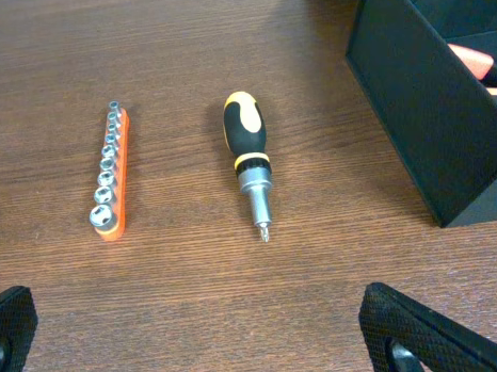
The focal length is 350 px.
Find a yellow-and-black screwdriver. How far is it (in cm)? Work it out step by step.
Position in the image: (243, 120)
Endpoints: (235, 170), (269, 162)
Apparent size = √((269 - 235)² + (170 - 162)²) = 35 px
Actual size ≈ 2.3 cm
Distance from the camera = focal length · actual size / apparent size = 350 · 2.3 / 35 = 23.0 cm
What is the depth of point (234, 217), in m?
0.24
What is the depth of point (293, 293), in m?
0.20
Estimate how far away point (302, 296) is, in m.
0.20
